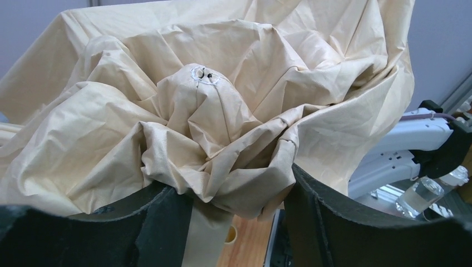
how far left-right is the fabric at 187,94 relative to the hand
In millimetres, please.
25 millimetres left
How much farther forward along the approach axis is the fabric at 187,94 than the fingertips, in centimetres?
1.0 centimetres
